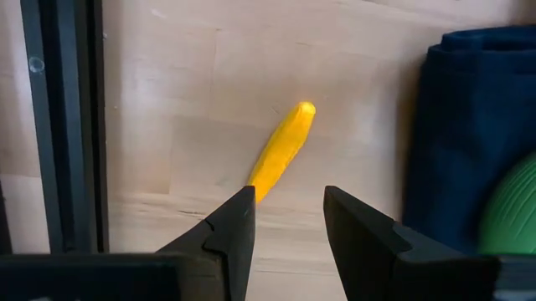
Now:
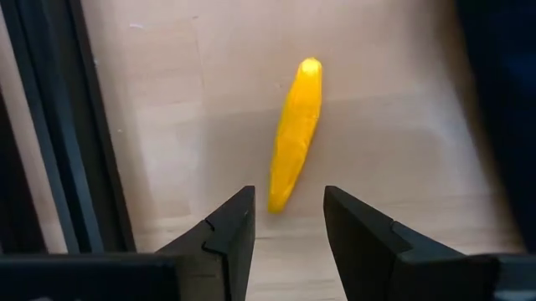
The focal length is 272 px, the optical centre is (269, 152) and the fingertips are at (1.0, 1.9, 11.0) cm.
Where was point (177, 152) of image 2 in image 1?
[168, 140]
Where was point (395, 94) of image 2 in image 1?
[357, 142]
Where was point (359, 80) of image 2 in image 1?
[337, 127]
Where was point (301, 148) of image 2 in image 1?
[281, 168]
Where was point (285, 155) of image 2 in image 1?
[267, 171]
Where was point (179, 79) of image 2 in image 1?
[188, 78]
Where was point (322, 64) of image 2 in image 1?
[315, 110]
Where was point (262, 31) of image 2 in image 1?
[275, 65]
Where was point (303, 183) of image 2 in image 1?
[274, 191]
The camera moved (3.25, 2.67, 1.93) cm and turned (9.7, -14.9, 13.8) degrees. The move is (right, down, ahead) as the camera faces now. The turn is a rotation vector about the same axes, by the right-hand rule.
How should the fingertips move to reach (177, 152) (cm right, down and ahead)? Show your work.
In image 1: (168, 140)
Lens distortion: small
With the camera's turn undone = (168, 140) rotated by (-9.7, 14.9, -13.8) degrees = (247, 201)
Parallax in x = 247 - 177 = 70 px
Pixels from centre = 247 - 269 = -22 px
Depth = (focal length * move right - pixels from centre * move ahead) / parallax = (272 * 3.25 - (-22) * 1.93) / 70 = (884 - (-42.46)) / 70 = 926.46 / 70 = 13.2 cm
Right of the camera = (x - centre x) * depth / focal length = (177 - 269) * 13.2 / 272 = -4.5 cm
Down from the camera = (y - centre y) * depth / focal length = (152 - 152) * 13.2 / 272 = 0.0 cm
From the fingertips = (right, down, depth) - fingertips = (-4.5, 0.0, 13.2) - (1.0, 1.9, 11.0) = (-5.5, -1.9, 2.2) cm
Between the fingers? no
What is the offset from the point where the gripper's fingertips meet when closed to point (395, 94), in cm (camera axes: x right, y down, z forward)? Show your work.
In image 1: (357, 142)
Lens distortion: small
With the camera's turn undone = (357, 142) rotated by (-9.7, 14.9, -13.8) degrees = (444, 157)
Parallax in y = 157 - 94 = 63 px
Pixels from centre = 157 - 152 = 5 px
Depth = (focal length * move down - pixels from centre * move ahead) / parallax = (272 * 2.67 - 5 * 1.93) / 63 = (726.24 - 9.65) / 63 = 716.59 / 63 = 11.4 cm
Right of the camera = (x - centre x) * depth / focal length = (395 - 269) * 11.4 / 272 = 5.3 cm
Down from the camera = (y - centre y) * depth / focal length = (94 - 152) * 11.4 / 272 = -2.4 cm
From the fingertips = (right, down, depth) - fingertips = (5.3, -2.4, 11.4) - (1.0, 1.9, 11.0) = (4.3, -4.3, 0.4) cm
Between the fingers? no
